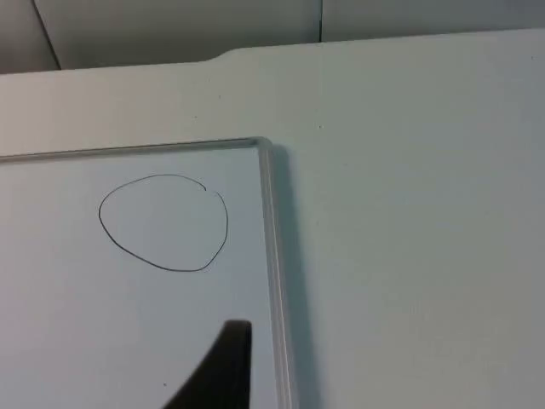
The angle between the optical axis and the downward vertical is 45 deg.
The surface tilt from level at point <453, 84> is 0 deg.
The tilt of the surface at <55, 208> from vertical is 90 deg.
